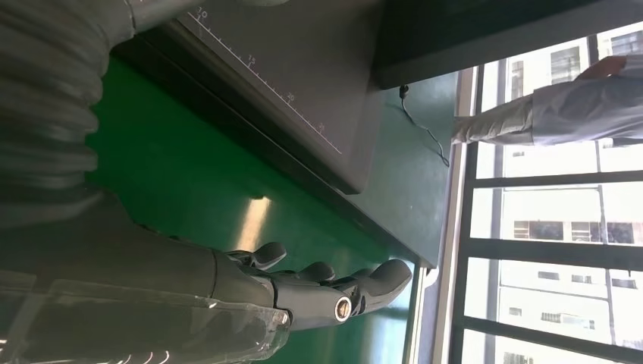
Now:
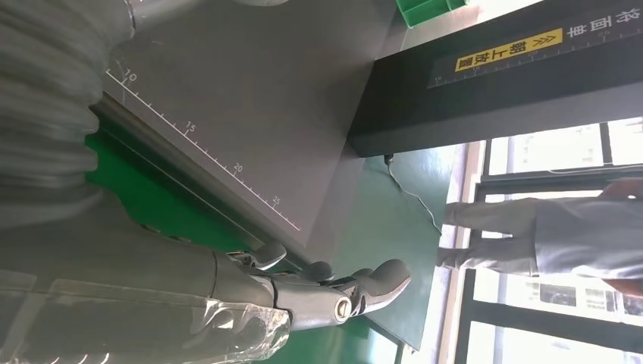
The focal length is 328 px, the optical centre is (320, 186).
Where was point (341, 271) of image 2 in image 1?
[371, 195]
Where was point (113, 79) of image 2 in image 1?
[190, 15]
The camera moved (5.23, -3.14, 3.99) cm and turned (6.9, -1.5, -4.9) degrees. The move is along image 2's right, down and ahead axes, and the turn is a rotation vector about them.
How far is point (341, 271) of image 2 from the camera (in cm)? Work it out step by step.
In image 1: (371, 195)
Lens distortion: small
Without the rotation = (371, 195) rotated by (-6.9, 1.5, 4.9) degrees = (378, 240)
Disparity in x = 378 - 341 = 37 px
Pixels from centre = 378 - 320 = 58 px
Depth = (focal length * move right - pixels from centre * move ahead) / disparity = (328 * 5.23 - 58 * 3.99) / 37 = (1715.44 - 231.42) / 37 = 1484.02 / 37 = 40.1 cm
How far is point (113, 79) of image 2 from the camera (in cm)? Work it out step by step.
In image 1: (190, 15)
Lens distortion: small
Without the rotation = (190, 15) rotated by (-6.9, 1.5, 4.9) degrees = (219, 54)
Disparity in x = 219 - 113 = 106 px
Pixels from centre = 219 - 320 = -101 px
Depth = (focal length * move right - pixels from centre * move ahead) / disparity = (328 * 5.23 - (-101) * 3.99) / 106 = (1715.44 - (-402.99)) / 106 = 2118.43 / 106 = 20.0 cm
